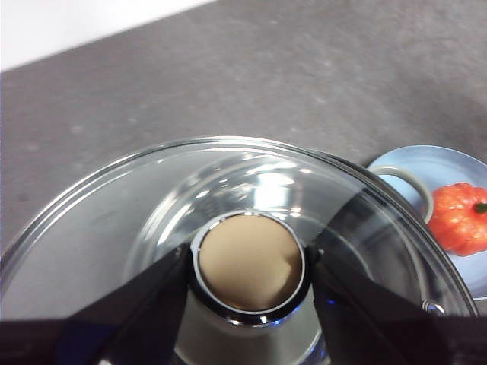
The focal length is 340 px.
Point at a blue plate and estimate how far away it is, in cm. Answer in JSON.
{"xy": [426, 163], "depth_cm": 47.7}
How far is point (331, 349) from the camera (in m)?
0.111
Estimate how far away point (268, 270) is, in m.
0.117
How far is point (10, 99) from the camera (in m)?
0.560
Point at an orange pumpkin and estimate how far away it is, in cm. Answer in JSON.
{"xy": [459, 217], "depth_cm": 36.8}
